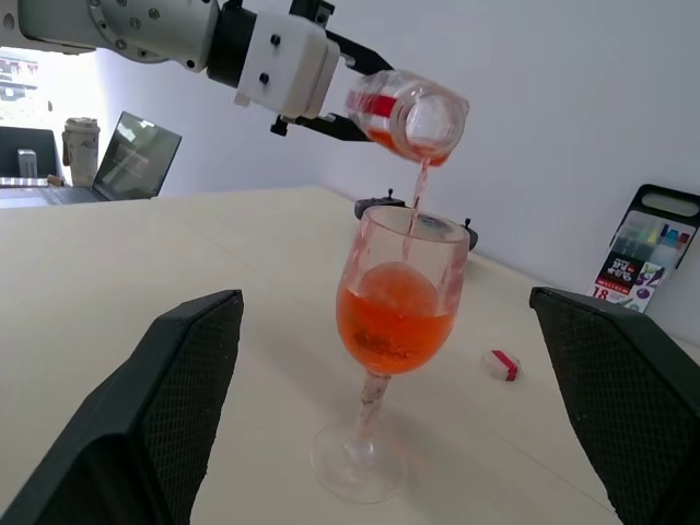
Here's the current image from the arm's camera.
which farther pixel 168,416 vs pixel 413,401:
pixel 413,401
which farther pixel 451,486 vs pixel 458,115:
pixel 451,486
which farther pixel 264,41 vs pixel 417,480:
pixel 417,480
